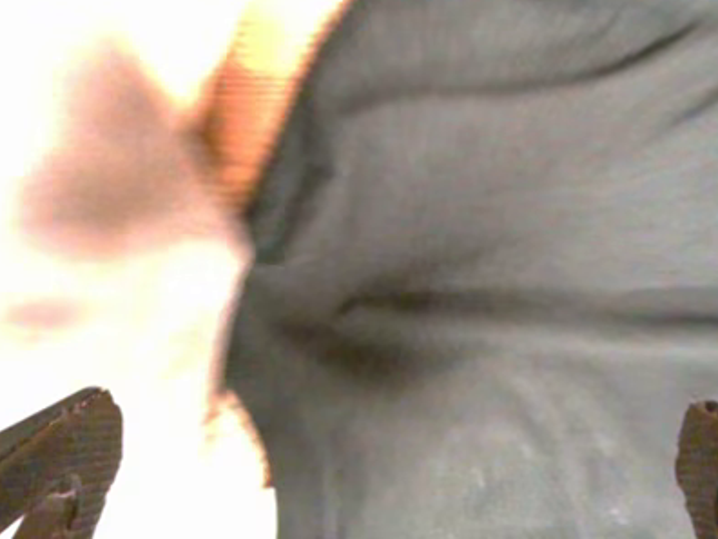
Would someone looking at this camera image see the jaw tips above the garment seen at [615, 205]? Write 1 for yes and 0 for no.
0.
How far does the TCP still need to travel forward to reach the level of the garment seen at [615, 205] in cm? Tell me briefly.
About 12.1 cm, forward only.
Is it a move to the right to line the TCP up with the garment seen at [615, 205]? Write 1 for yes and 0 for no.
1
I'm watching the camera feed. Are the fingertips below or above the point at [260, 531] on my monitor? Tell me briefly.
In the picture, the fingertips are above the point at [260, 531].
